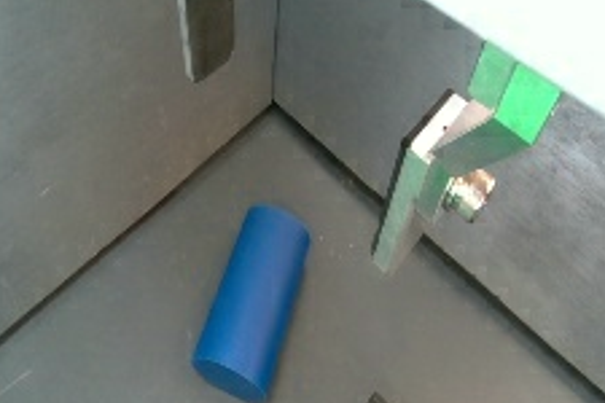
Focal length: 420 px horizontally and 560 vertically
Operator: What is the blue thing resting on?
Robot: the grey floor
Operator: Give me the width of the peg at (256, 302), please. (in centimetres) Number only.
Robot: 5.1
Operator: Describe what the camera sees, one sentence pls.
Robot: A blue cylinder lies on a grey surface near the corner of two grey walls, with metal gripper fingers coming in from the top and a green part on the right one.
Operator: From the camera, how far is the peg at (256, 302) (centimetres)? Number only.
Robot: 27.9
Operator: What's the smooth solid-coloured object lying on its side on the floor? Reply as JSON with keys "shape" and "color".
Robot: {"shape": "cylinder", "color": "blue"}
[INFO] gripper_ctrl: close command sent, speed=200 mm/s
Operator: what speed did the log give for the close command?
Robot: 200 mm/s
